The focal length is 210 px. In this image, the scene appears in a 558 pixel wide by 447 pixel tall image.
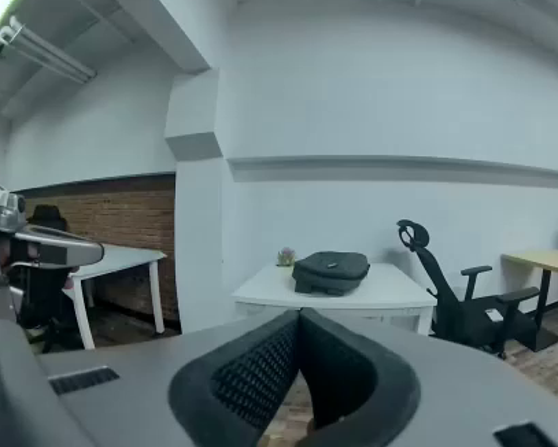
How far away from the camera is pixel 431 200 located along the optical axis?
4.341ft

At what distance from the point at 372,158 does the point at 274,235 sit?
911 mm

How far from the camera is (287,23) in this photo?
1.32 meters

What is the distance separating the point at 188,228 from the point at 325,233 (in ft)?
3.31

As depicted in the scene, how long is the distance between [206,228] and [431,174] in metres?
1.73

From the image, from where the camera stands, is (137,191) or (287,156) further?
(137,191)

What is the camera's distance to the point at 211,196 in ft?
4.77

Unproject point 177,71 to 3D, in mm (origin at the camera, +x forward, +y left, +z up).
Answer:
(1331, 831, 1163)

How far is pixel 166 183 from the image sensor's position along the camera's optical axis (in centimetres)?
176.3

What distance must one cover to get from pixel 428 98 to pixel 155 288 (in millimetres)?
2709

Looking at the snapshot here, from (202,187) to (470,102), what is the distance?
2.21 m

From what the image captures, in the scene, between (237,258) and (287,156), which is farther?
(237,258)

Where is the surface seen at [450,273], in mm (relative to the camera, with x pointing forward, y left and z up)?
(1307, -1329, -424)

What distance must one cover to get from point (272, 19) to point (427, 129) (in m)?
1.61

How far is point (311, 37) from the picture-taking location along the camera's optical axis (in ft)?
4.23

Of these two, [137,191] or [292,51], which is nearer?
[292,51]

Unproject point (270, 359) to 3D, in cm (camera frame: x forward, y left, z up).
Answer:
(8.4, 0.5, -6.0)

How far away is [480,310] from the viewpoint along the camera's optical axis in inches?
36.31

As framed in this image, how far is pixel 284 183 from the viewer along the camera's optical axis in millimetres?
1539

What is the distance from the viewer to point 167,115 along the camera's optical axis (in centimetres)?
134.7

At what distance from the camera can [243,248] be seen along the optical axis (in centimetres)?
162.1
